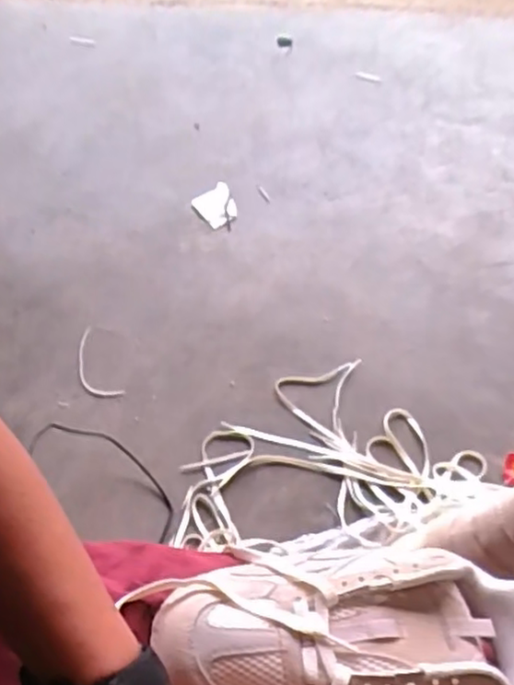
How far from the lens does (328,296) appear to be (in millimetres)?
1203

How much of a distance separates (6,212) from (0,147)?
5.66 inches

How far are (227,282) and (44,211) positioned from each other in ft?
1.263

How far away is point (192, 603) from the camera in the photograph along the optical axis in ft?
1.394

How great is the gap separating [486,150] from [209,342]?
0.724m

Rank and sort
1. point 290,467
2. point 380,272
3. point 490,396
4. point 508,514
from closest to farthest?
point 508,514 < point 290,467 < point 490,396 < point 380,272

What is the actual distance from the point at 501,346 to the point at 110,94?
2.894 feet

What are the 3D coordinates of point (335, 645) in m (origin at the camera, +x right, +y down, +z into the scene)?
(0.046, 0.185, 0.418)

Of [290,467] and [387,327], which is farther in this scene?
[387,327]

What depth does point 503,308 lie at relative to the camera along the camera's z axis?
1.238 meters

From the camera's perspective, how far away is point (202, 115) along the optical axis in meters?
1.408

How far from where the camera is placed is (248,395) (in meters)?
1.078

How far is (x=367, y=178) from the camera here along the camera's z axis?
4.512 ft

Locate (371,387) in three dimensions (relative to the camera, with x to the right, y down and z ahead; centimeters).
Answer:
(18.1, 7.3, 111.9)

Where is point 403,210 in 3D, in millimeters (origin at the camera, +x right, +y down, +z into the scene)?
(277, -254, 1340)

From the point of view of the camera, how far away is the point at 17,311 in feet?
3.664

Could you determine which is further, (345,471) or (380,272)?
(380,272)

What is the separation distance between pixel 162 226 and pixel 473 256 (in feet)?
1.882

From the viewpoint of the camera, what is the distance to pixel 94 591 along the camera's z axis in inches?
12.56

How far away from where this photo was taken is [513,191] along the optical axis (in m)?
1.387

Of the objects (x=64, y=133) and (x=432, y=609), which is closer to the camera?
(x=432, y=609)

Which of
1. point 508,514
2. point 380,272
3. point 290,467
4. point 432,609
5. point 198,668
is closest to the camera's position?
point 198,668

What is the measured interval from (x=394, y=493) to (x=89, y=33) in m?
1.116
